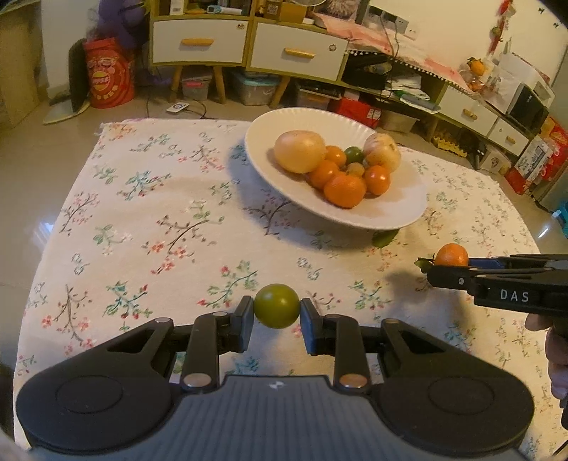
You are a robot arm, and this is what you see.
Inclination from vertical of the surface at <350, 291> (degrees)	90
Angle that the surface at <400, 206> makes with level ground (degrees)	30
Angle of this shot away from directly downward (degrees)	41
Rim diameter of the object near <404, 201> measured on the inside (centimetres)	19
